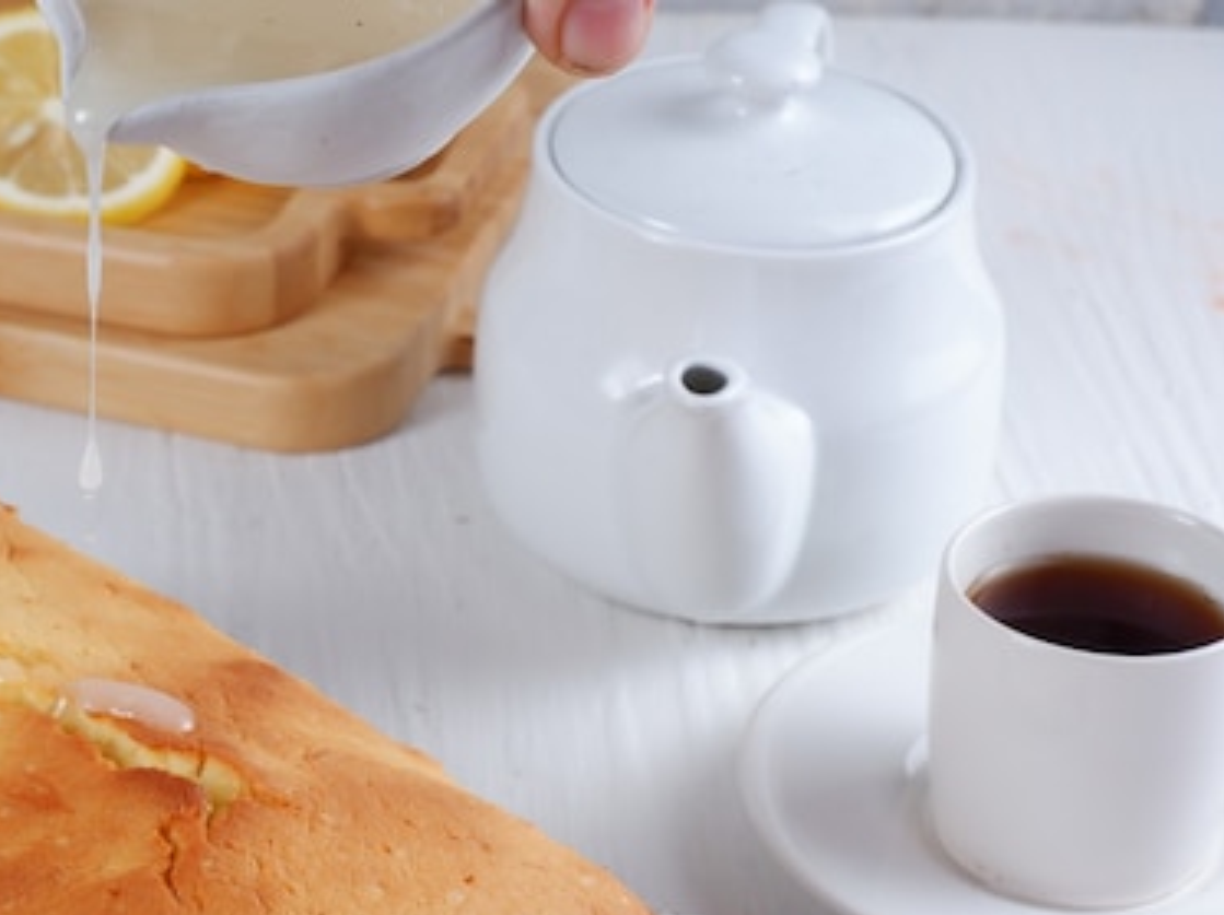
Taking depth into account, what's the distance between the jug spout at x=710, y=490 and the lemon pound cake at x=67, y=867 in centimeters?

19.2 cm.

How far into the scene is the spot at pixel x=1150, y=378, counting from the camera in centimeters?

107.1 cm.

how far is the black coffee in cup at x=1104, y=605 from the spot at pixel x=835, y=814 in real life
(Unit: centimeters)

6.9 cm.

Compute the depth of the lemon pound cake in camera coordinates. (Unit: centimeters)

78.5 cm.

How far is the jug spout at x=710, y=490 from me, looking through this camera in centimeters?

90.7 cm.

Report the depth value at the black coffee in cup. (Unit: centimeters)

85.2 cm.

